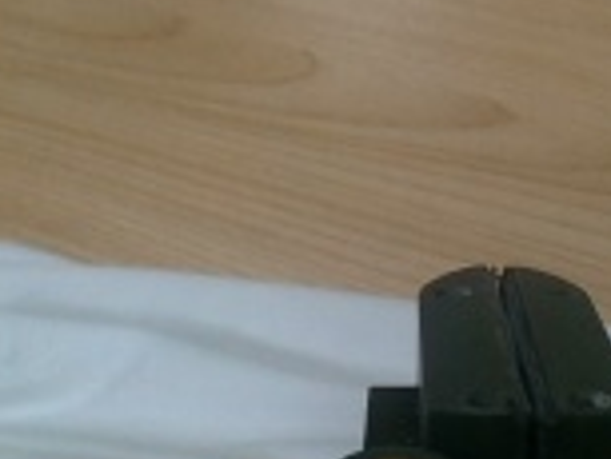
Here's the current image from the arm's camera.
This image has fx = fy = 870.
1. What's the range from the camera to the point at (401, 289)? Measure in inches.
Maybe 6.8 inches.
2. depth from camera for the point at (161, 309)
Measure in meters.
That's 0.169 meters.
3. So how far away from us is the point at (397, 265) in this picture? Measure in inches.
It's roughly 7.0 inches from the lens.
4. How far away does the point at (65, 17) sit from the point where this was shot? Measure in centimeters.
Estimated at 24.9 centimeters.
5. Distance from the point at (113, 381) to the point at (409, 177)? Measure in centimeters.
They're about 7.5 centimeters apart.
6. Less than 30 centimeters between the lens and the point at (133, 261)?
Yes
